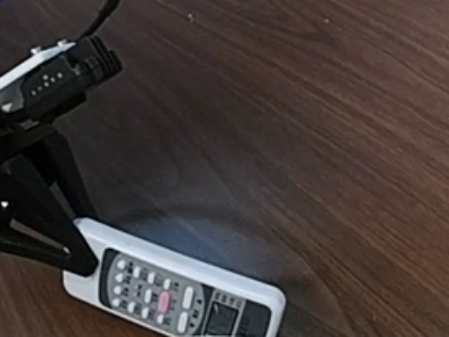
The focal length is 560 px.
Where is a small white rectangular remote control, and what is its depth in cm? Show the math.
Position in the image: (224, 311)
Edge pixels: (98, 266), (276, 331)
Apparent size = sqrt((276 - 98)**2 + (331 - 266)**2) = 189 px
Physical size ~ 10.6 cm
Distance = focal length * physical size / apparent size = 560 * 10.6 / 189 = 31.4 cm
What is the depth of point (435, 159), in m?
0.39
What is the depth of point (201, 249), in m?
0.38
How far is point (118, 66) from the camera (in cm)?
28.6
